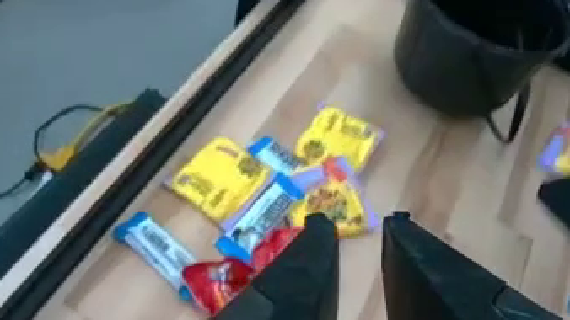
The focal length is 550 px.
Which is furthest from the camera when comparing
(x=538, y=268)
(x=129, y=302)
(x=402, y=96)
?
(x=402, y=96)

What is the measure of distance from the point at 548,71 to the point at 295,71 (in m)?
0.348

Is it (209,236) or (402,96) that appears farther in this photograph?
(402,96)

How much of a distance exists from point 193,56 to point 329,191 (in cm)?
127.4

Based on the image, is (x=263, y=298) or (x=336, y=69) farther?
(x=336, y=69)

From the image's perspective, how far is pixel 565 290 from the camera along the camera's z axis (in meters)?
0.532

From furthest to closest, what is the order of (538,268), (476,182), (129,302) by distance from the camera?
(476,182)
(538,268)
(129,302)

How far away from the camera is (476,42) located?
1.664 feet

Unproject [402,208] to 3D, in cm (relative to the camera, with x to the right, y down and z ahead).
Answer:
(12.0, 4.9, 55.4)

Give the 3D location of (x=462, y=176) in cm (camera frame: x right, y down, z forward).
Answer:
(19.5, 1.7, 58.8)

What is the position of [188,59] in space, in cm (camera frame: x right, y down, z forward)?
(-29.7, -31.1, 169.9)

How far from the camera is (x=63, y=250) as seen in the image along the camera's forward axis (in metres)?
0.460

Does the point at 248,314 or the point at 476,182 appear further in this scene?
the point at 476,182

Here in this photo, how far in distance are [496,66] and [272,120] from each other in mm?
234

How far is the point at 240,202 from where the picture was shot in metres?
0.517

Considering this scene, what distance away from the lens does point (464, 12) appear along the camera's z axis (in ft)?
2.135

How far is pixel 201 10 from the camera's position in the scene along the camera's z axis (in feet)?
5.999

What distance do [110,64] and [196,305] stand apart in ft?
4.344

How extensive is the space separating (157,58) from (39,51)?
1.108 feet

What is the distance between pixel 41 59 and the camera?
5.292ft

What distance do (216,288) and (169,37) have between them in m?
1.413

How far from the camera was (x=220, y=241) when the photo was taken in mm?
495

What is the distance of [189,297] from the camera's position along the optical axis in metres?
0.461
